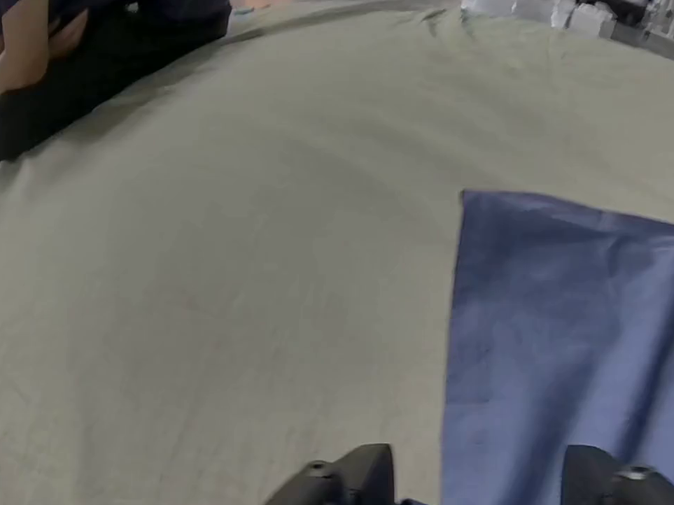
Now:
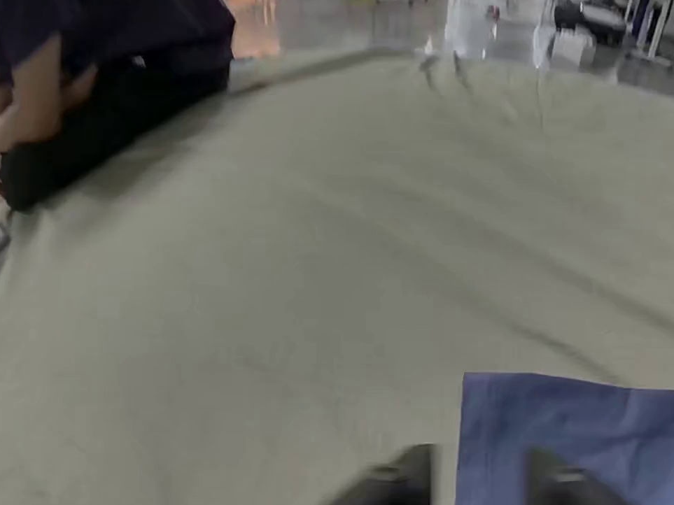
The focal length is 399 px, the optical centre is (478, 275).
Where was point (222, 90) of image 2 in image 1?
[219, 39]
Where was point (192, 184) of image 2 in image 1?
[172, 124]
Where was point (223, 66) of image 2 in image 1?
[219, 13]
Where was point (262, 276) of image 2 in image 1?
[224, 211]
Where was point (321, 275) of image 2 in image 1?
[285, 211]
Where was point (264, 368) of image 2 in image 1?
[208, 306]
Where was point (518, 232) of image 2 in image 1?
[511, 176]
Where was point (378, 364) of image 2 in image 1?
[332, 306]
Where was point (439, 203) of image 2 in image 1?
[426, 143]
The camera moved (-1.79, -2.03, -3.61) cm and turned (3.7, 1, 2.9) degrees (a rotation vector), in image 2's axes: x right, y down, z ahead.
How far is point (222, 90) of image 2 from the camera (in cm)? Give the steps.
In image 1: (219, 39)
Lens distortion: too large to triangulate
Depth by eye: about 55.3 cm
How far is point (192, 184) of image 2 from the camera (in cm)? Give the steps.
In image 1: (172, 124)
Lens distortion: too large to triangulate
Depth by eye: about 34.7 cm
